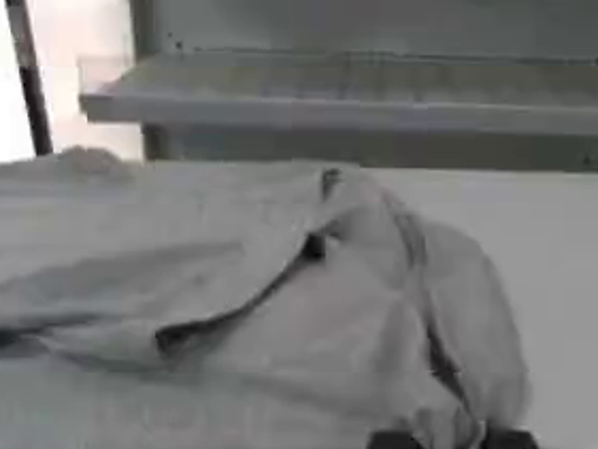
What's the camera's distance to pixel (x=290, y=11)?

Approximately 140 centimetres.

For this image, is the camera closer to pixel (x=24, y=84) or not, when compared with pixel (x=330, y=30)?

yes

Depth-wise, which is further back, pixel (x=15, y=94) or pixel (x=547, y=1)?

Farther: pixel (x=15, y=94)

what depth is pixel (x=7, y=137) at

Estimated at 181 centimetres.

